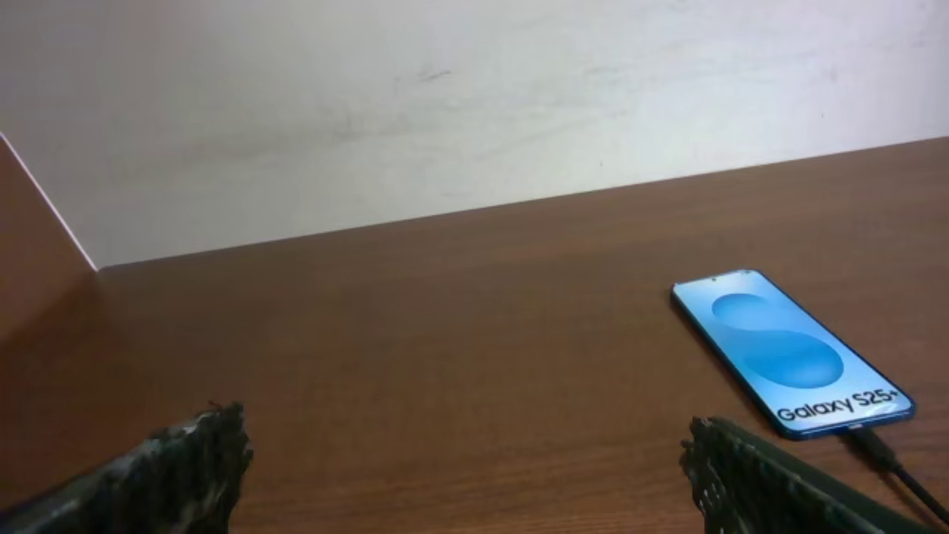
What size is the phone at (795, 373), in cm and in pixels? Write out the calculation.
Physical span ~ 15.7 cm
Endpoints: (686, 282), (857, 426)
Apparent span = sqrt((857 - 686)**2 + (426 - 282)**2) = 224 px
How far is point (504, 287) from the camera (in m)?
0.46
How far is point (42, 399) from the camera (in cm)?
42.4
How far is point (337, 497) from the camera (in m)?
0.29
